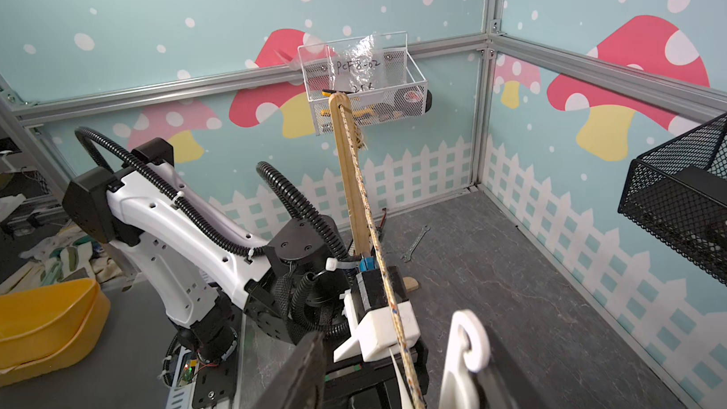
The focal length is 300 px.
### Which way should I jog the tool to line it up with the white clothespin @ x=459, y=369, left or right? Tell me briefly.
Confirmed: right.

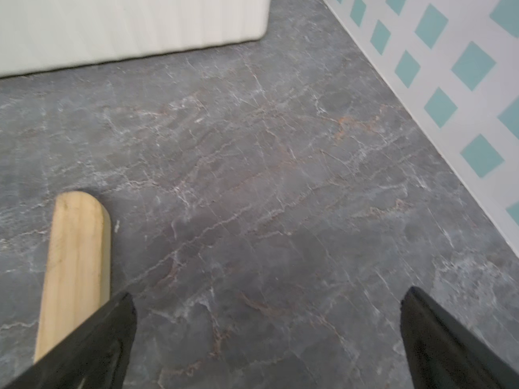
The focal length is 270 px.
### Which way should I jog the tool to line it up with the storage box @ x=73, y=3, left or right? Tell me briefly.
Confirmed: left.

